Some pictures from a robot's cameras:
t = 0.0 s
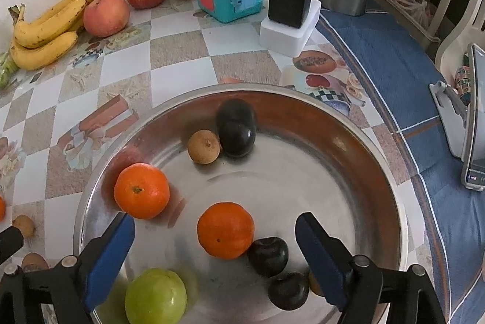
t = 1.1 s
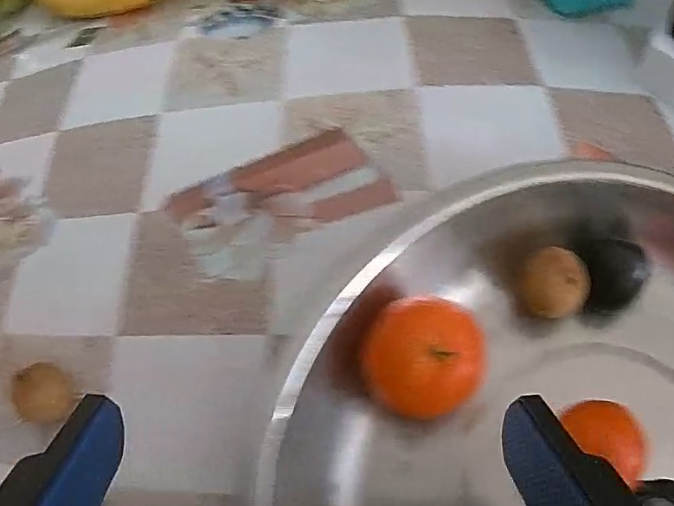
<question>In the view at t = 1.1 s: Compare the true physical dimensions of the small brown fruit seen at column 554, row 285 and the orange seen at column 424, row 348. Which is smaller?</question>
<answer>small brown fruit</answer>
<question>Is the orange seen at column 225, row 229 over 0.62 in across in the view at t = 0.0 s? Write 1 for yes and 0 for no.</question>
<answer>1</answer>
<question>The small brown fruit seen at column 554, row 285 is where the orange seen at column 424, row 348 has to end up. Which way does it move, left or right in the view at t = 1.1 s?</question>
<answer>right</answer>
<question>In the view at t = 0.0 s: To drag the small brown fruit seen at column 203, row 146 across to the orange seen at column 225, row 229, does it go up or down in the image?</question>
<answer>down</answer>
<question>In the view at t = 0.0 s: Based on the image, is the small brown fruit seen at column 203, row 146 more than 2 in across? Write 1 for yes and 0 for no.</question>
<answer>0</answer>
